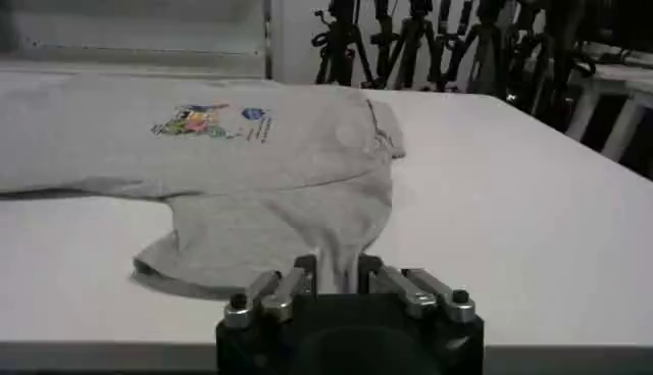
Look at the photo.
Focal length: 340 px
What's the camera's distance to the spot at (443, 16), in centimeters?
121 centimeters.

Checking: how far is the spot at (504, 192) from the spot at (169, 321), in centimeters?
29 centimeters.

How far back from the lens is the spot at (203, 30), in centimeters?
126 centimeters.

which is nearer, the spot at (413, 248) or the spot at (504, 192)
The spot at (413, 248).

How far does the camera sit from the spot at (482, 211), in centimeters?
28 centimeters.

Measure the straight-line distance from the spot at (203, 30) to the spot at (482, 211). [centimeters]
132 centimeters.

